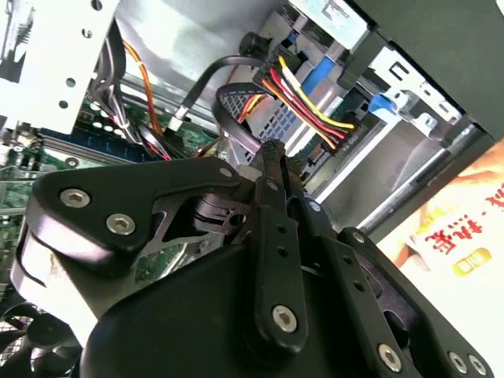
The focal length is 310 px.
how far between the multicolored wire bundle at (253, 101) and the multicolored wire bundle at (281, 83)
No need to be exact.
~8 cm

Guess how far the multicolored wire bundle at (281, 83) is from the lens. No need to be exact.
Somewhere near 17 cm.

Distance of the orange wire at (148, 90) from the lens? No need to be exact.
The orange wire at (148, 90) sits about 25 cm away.

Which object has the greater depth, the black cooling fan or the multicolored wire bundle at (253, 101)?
It would be the black cooling fan.

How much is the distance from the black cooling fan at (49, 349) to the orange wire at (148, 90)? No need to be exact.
Around 27 cm, point to point.

